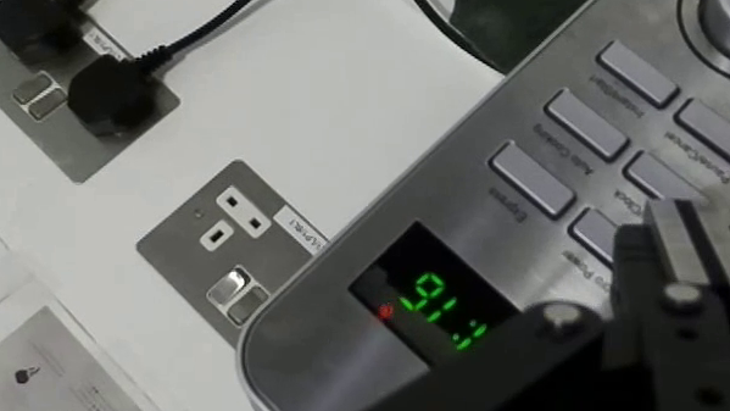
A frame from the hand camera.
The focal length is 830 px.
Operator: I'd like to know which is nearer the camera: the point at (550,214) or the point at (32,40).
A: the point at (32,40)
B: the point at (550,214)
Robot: B
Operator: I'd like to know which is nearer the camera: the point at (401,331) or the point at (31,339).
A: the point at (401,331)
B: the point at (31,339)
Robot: A
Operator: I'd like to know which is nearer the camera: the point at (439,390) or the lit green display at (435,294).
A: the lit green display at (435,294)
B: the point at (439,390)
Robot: B
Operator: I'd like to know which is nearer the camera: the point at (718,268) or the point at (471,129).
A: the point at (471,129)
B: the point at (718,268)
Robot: B
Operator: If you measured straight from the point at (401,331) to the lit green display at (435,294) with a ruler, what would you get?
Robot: 0.5 inches
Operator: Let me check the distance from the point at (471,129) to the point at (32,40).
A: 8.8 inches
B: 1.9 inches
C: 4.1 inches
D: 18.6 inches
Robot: D
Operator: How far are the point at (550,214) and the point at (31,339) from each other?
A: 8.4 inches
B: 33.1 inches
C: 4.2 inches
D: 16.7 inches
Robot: D
